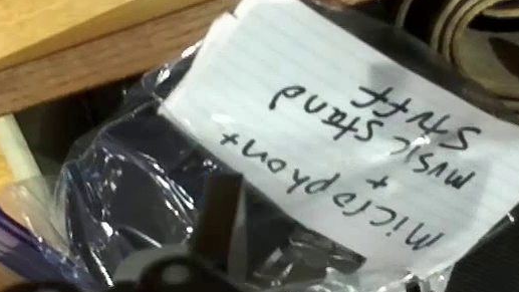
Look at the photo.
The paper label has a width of seventy-seven millimetres.
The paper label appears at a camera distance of two hundred forty millimetres.
